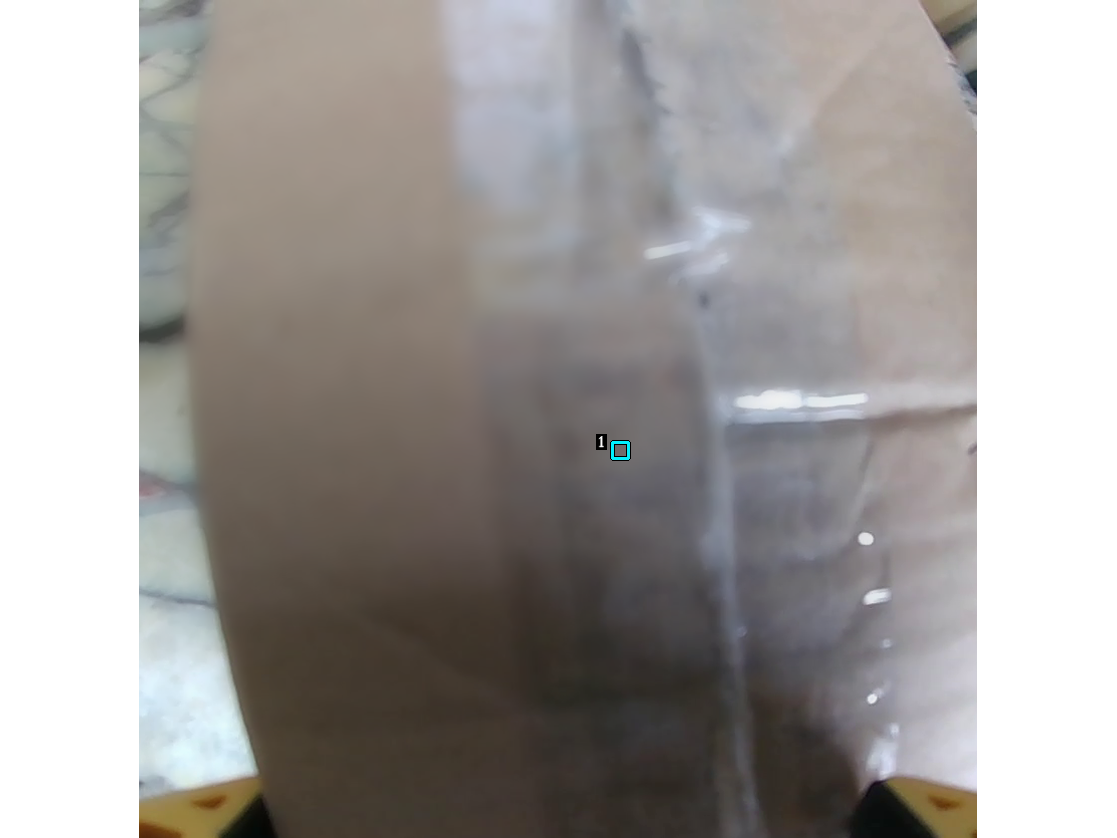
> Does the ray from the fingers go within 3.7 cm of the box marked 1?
no
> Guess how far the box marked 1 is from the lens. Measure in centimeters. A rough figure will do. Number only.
9
